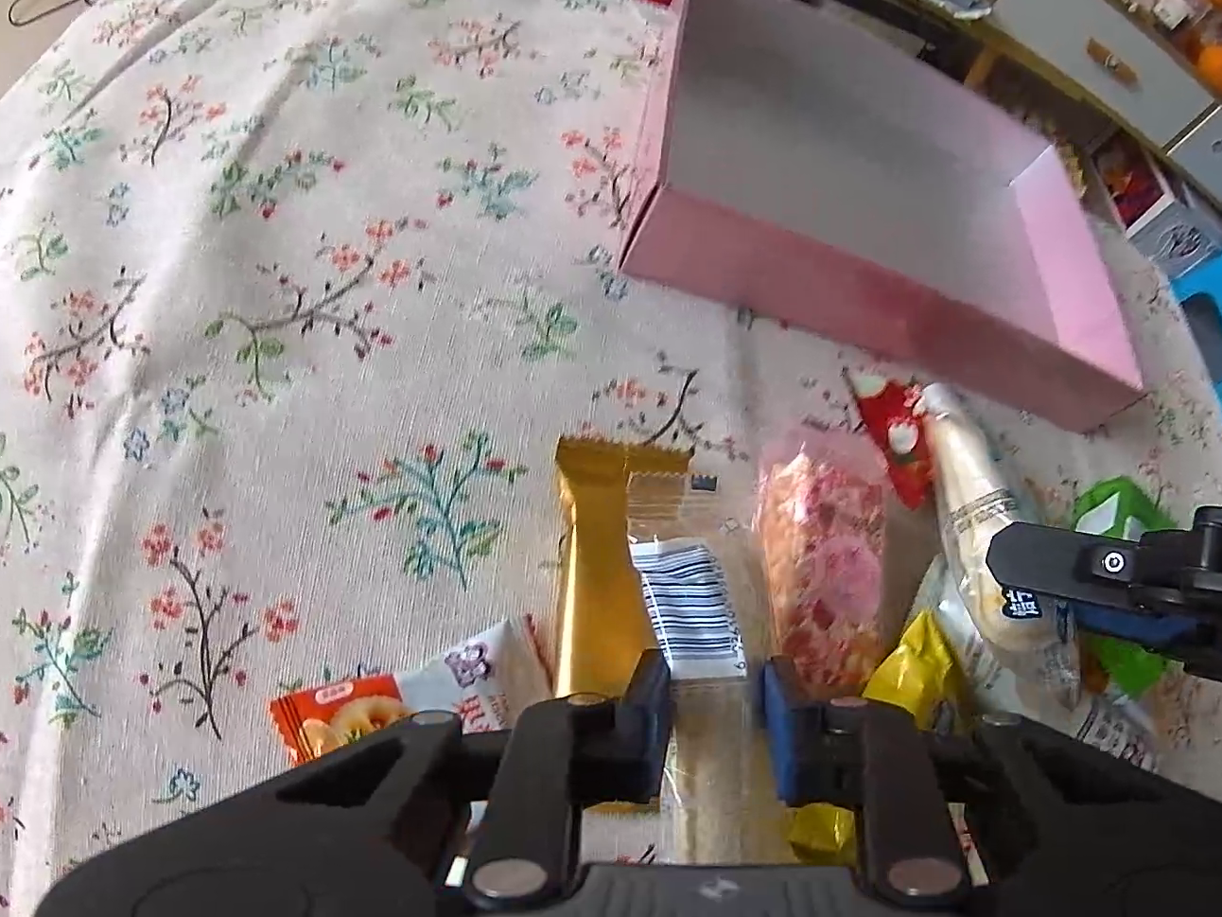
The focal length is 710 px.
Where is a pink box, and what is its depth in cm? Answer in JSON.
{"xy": [824, 184], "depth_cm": 30.9}
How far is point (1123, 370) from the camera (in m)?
0.300
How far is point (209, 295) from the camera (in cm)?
17.4
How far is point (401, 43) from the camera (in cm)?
24.2
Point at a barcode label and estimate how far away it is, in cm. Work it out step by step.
Pixel: (687, 602)
Endpoints: (670, 540), (709, 677)
Apparent span = sqrt((709 - 670)^2 + (677 - 540)^2) = 142 px
Real span: about 2.9 cm
Distance from the camera = focal length * real span / apparent span = 710 * 2.9 / 142 = 14.5 cm
